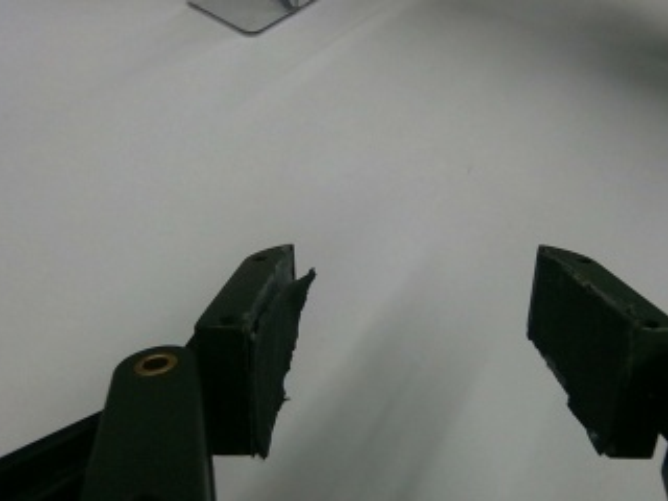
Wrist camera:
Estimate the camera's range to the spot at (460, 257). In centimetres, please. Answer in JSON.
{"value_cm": 20.2}

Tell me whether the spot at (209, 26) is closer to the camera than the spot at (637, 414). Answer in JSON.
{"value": false}

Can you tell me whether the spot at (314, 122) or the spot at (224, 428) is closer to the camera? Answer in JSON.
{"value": "spot at (224, 428)"}

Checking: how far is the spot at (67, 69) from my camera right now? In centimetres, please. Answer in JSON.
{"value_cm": 25.5}

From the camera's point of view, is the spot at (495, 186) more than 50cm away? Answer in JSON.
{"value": false}

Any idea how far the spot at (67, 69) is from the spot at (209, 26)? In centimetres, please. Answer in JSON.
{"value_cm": 8.4}

